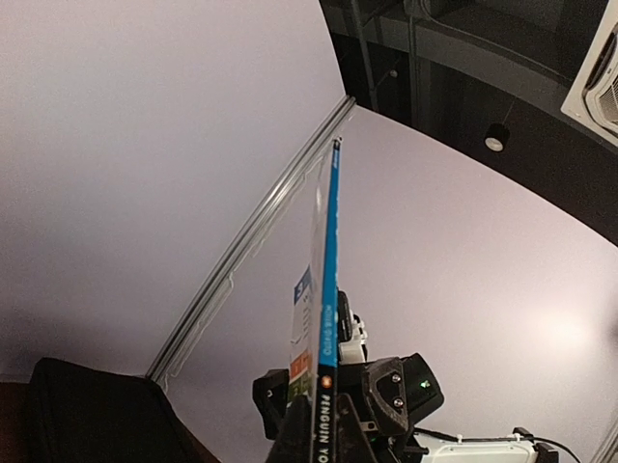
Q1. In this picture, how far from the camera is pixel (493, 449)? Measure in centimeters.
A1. 32.1 cm

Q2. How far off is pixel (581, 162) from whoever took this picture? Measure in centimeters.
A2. 135.2 cm

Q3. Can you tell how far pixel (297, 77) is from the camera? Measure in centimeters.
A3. 65.8 cm

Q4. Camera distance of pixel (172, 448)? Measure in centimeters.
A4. 46.7 cm

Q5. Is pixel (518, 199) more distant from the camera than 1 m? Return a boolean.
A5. false

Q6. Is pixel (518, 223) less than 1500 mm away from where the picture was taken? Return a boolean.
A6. true

